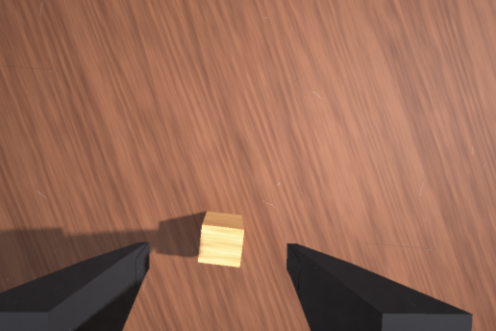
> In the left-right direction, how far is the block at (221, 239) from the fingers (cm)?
right 0.2
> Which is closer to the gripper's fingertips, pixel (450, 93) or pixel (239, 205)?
pixel (239, 205)
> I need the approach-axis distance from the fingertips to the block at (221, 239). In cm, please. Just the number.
6.1
